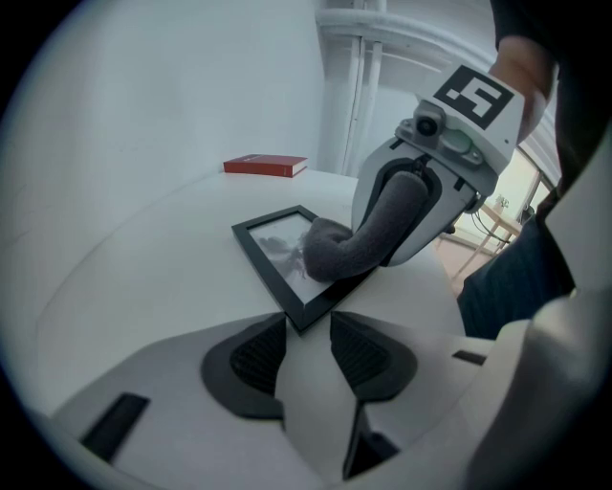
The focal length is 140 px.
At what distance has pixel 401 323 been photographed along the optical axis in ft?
0.350

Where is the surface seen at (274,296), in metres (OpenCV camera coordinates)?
(-0.027, 0.044, 0.115)

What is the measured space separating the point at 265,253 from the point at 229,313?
72 millimetres

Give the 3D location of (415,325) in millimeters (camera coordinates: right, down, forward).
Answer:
(100, 76, 104)

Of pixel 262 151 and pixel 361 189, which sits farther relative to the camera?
pixel 262 151

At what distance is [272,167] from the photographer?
390 mm

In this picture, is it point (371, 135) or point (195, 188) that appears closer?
point (195, 188)

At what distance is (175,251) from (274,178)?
1.028 ft

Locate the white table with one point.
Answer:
[125,268]

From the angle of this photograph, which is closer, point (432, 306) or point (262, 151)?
point (432, 306)

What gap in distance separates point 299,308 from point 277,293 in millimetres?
23

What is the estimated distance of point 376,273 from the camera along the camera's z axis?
14.9 centimetres

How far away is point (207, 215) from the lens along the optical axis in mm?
216

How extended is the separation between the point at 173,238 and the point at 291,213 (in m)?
0.183

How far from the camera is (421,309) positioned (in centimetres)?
11.5

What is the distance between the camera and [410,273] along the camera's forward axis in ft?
0.495

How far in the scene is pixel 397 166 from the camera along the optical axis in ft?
0.364

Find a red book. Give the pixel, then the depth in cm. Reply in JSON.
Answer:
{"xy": [266, 166], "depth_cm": 39.2}

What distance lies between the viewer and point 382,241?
9.9cm
